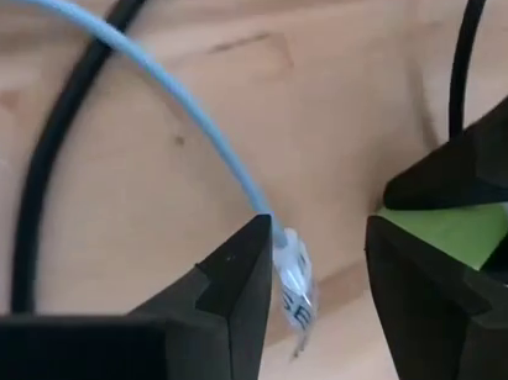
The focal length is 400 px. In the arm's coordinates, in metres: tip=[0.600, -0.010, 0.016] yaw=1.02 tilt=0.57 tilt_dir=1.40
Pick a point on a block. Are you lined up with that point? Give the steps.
Block: pixel (451, 231)
Where the gripper would land: (283, 215)
Offset right in the picture ≈ 0.051 m
Offset up in the picture ≈ -0.008 m
Picture right, in the arm's axes = (cos(yaw), sin(yaw)) = (cos(1.02), sin(1.02)) = (0.523, 0.852)
Picture up, in the arm's axes = (-sin(yaw), cos(yaw)) = (-0.852, 0.523)
Move = offset right × picture right + offset up × picture up = 0.051 × (0.523, 0.852) + (-0.008) × (-0.852, 0.523) = (0.033, 0.039) m
New position = tip + move = (0.600, -0.010) + (0.033, 0.039) = (0.633, 0.029) m
Distance to move = √(0.033² + 0.039²) = 0.051 m
Lined up (within 0.02 m)? 0.051 ≥ 0.02, so no
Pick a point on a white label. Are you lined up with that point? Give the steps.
White label: pixel (294, 296)
Where the gripper would land: (283, 215)
Offset right in the picture ≈ 0.005 m
Offset up in the picture ≈ -0.029 m
Picture right, in the arm's axes = (cos(yaw), sin(yaw)) = (cos(1.02), sin(1.02)) = (0.523, 0.852)
Picture up, in the arm's axes = (-sin(yaw), cos(yaw)) = (-0.852, 0.523)
Move = offset right × picture right + offset up × picture up = 0.005 × (0.523, 0.852) + (-0.029) × (-0.852, 0.523) = (0.027, -0.011) m
New position = tip + move = (0.600, -0.010) + (0.027, -0.011) = (0.627, -0.021) m
Distance to move = √(0.027² + (-0.011)²) = 0.029 m
Lined up (within 0.02 m)? 0.029 ≥ 0.02, so no
